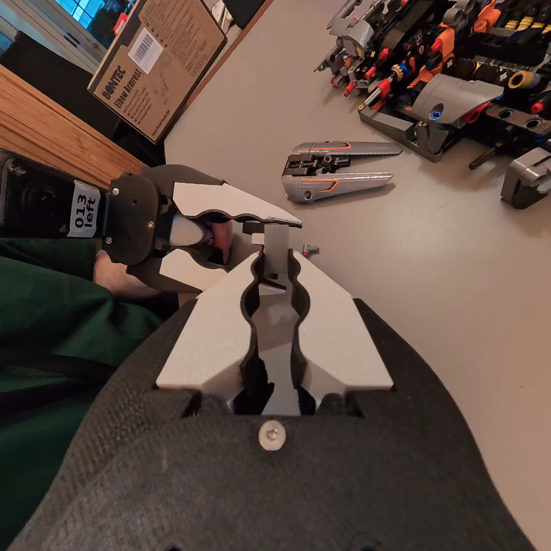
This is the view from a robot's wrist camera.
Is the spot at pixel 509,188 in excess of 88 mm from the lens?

Yep

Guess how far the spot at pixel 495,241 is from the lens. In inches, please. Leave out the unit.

5.7

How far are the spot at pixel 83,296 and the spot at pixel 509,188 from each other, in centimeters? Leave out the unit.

39.6

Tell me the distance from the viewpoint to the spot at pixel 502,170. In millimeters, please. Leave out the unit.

154

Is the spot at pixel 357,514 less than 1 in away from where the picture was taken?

Nope

